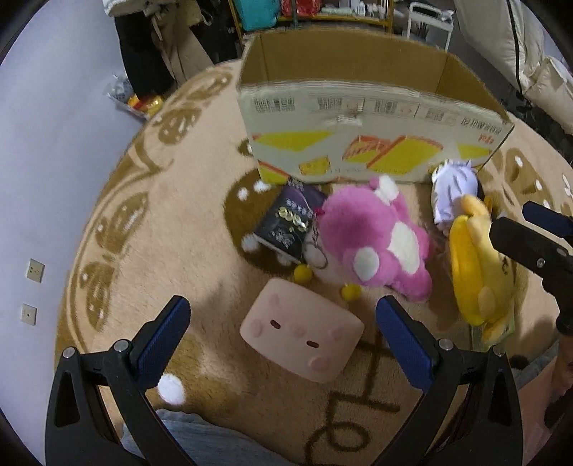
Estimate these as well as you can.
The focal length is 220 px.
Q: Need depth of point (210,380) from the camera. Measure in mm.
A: 151mm
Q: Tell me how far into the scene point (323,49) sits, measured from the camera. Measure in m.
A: 0.183m
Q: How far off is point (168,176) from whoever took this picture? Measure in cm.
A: 25.0cm
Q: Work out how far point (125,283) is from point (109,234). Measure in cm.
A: 9.4cm
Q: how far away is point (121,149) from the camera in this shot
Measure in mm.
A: 855mm
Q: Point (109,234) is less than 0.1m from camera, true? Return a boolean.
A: false
